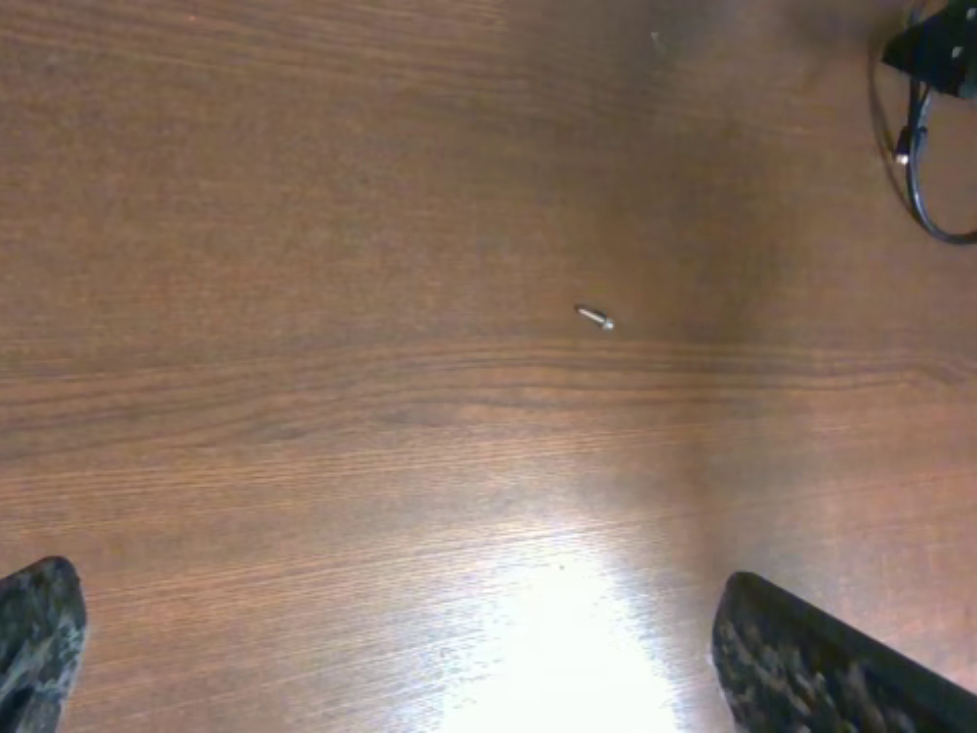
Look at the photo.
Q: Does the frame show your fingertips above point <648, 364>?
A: No.
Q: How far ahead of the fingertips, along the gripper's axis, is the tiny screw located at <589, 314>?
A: 28.0 centimetres forward.
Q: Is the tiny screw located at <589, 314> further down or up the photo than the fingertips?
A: The tiny screw located at <589, 314> is further up in the photo.
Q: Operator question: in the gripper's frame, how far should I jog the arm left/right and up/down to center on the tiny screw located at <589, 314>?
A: The gripper should go 10.0 centimetres to the right and 6.6 centimetres down.
